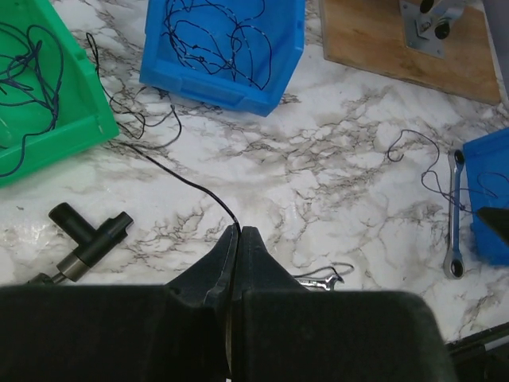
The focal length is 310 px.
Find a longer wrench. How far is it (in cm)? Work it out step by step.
Position in the image: (453, 263)
Edge pixels: (453, 150), (453, 278)
Apparent size = 278 - 150 = 128 px
True size ~ 22.6 cm
Distance from the camera = focal length * true size / apparent size = 310 * 22.6 / 128 = 54.7 cm
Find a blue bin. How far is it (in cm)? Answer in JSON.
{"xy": [207, 37], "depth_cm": 39.9}
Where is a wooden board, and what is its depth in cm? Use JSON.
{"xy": [363, 29], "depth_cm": 51.4}
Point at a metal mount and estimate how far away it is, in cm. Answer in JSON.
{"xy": [428, 23], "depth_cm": 54.4}
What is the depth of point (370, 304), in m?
0.033
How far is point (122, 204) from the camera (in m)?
0.326
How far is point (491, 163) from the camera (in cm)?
53.0
